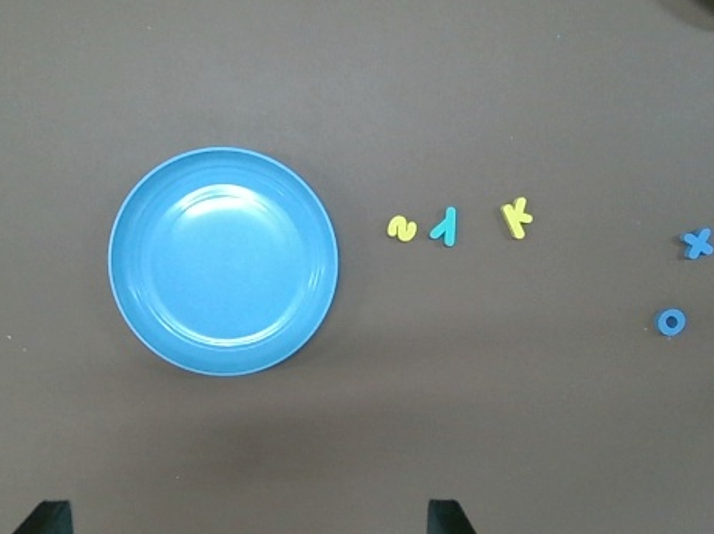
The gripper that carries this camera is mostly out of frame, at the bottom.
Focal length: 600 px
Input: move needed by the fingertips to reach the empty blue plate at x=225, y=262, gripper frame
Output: left: 48 mm, then up: 51 mm, then forward: 376 mm
